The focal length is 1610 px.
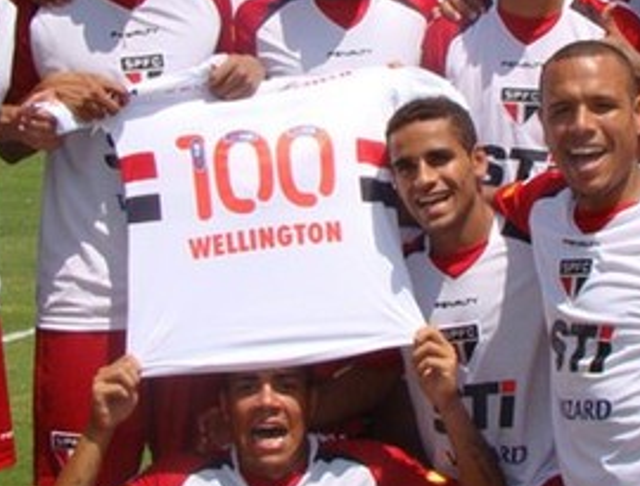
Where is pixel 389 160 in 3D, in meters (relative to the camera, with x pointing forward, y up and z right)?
(4.89, 0.25, 0.21)

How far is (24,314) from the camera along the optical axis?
13369 mm

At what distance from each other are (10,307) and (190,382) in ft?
28.5

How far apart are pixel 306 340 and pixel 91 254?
35.4 inches

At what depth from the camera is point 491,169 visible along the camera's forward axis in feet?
17.5

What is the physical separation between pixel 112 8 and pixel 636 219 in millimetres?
1932

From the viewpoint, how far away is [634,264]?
4409mm

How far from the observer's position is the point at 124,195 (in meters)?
5.11

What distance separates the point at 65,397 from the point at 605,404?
1.82 metres

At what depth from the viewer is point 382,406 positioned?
540cm

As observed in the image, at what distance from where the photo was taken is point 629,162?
448cm

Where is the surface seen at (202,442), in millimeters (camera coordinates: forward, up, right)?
(5061, -623, -366)

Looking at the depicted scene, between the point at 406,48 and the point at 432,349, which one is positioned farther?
the point at 406,48

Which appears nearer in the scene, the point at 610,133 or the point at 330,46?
the point at 610,133

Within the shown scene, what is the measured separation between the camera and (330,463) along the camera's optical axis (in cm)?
477

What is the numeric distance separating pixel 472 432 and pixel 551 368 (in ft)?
1.00

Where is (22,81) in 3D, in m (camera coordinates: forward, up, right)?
(5.38, 0.53, -0.98)

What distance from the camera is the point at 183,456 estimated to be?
16.2 feet

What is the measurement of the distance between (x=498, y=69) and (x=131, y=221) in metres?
1.28

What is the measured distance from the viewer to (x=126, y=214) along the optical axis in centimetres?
517
